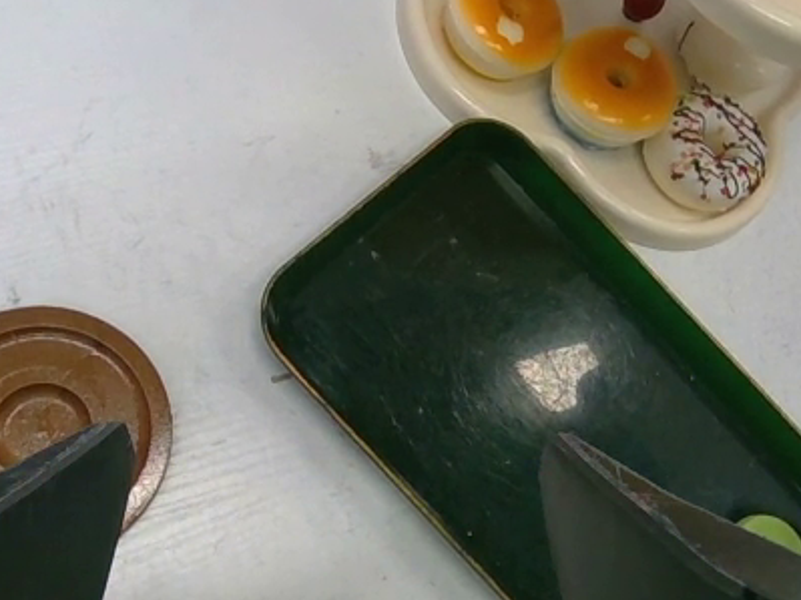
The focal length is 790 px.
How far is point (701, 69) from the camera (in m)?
0.47
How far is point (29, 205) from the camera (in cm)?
35.8
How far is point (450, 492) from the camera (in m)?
0.37
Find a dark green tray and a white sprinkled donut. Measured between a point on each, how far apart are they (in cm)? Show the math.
Dark green tray: pixel (468, 322), depth ≈ 40.0 cm
White sprinkled donut: pixel (705, 161), depth ≈ 42.5 cm
Gap in the image plane ≈ 15.9 cm
Depth gap = 42.5 - 40.0 = 2.5 cm
Distance = √(gap in the image plane² + depth gap²) = √(15.9² + 2.5²) = 16.1 cm
